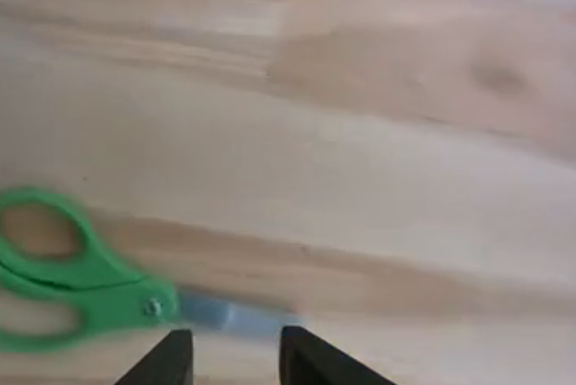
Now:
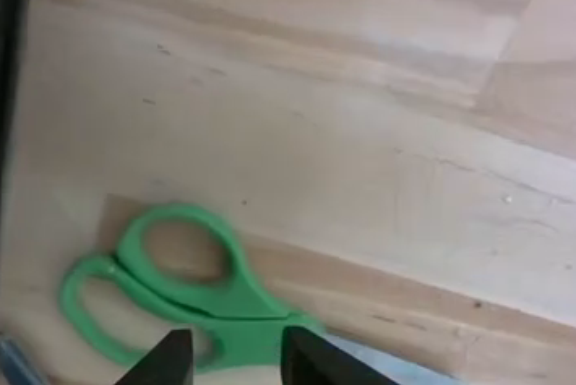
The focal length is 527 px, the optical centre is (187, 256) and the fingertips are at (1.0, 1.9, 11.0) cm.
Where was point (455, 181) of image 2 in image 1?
[261, 143]
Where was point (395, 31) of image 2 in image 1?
[191, 19]
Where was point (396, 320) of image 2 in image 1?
[237, 272]
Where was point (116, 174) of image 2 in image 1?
out of view
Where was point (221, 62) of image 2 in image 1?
[45, 56]
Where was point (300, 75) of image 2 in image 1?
[117, 62]
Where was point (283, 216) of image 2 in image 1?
[122, 190]
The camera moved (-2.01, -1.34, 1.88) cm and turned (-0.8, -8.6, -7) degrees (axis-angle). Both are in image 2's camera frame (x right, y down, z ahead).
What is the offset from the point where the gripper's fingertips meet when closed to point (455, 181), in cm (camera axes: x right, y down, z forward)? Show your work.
Match in image 1: (261, 143)
Lens distortion: small
Corrected for the turn = (261, 143) rotated by (0.8, 8.6, 7) degrees = (359, 146)
Parallax in x = 359 - 455 = -96 px
Pixels from centre = 359 - 187 = 172 px
Depth = (focal length * move right - pixels from centre * move ahead) / parallax = (527 * (-2.01) - 172 * 1.88) / (-96) = (-1059.27 - 323.36) / (-96) = -1382.63 / (-96) = 14.4 cm
Right of the camera = (x - centre x) * depth / focal length = (455 - 187) * 14.4 / 527 = 7.3 cm
Down from the camera = (y - centre y) * depth / focal length = (181 - 256) * 14.4 / 527 = -2.0 cm
From the fingertips = (right, down, depth) - fingertips = (7.3, -2.0, 14.4) - (1.0, 1.9, 11.0) = (6.3, -3.9, 3.4) cm
Is that point where the fingertips would close? no
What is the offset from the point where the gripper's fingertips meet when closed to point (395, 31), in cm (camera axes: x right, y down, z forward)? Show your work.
Match in image 1: (191, 19)
Lens distortion: small
Corrected for the turn = (191, 19) rotated by (0.8, 8.6, 7) degrees = (301, 13)
Parallax in x = 301 - 395 = -94 px
Pixels from centre = 301 - 187 = 114 px
Depth = (focal length * move right - pixels from centre * move ahead) / parallax = (527 * (-2.01) - 114 * 1.88) / (-94) = (-1059.27 - 214.32) / (-94) = -1273.59 / (-94) = 13.5 cm
Right of the camera = (x - centre x) * depth / focal length = (395 - 187) * 13.5 / 527 = 5.3 cm
Down from the camera = (y - centre y) * depth / focal length = (31 - 256) * 13.5 / 527 = -5.8 cm
From the fingertips = (right, down, depth) - fingertips = (5.3, -5.8, 13.5) - (1.0, 1.9, 11.0) = (4.3, -7.7, 2.5) cm
Is that point where the fingertips would close? no
